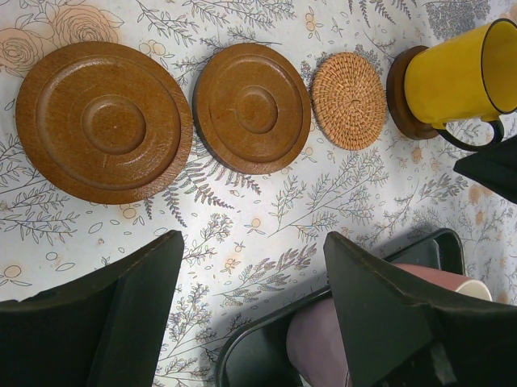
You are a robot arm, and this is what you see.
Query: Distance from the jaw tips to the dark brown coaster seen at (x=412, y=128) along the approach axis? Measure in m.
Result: I'd say 0.211 m.
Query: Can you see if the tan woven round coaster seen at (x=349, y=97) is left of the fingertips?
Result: No
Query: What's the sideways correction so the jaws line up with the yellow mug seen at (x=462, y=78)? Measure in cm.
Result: It comes to 19.4 cm to the right.
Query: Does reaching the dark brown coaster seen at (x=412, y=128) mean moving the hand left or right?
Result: Easy: right.
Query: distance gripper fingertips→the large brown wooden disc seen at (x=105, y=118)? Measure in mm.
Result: My estimate: 142 mm.
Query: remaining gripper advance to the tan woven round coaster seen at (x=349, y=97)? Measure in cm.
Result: Looks like 20.1 cm.
